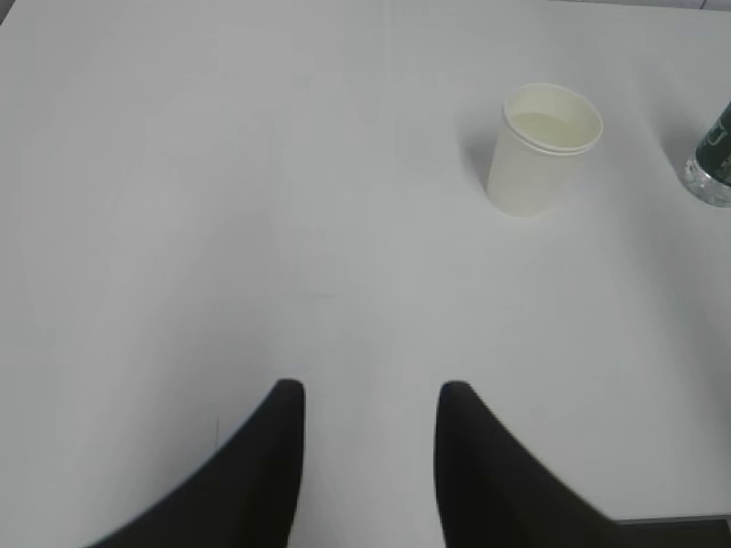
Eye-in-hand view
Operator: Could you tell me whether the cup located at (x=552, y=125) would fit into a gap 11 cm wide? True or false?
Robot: true
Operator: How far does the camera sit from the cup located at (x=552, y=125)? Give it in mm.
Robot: It's about 447 mm away.
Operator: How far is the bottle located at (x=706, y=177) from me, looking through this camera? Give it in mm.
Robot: I'd estimate 476 mm.
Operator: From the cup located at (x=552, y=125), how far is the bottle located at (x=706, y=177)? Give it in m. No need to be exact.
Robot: roughly 0.15 m
